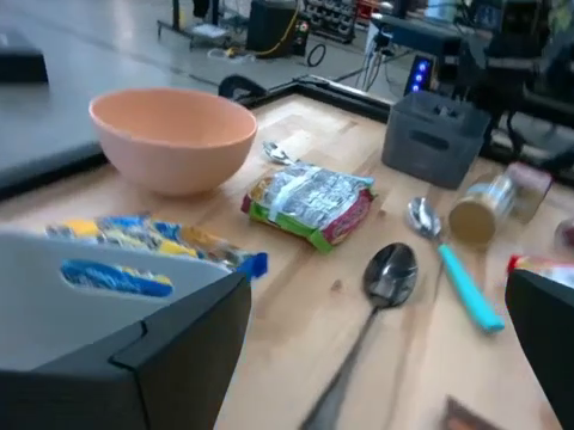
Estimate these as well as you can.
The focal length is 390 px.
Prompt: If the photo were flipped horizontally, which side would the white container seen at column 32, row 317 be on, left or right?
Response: right

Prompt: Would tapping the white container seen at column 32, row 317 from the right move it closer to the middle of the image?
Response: no

